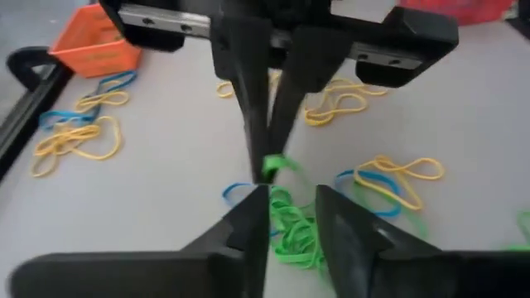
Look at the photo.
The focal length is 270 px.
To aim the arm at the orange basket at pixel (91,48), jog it 10.7 inches left and 2.5 inches up.
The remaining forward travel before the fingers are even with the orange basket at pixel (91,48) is 12.8 inches.
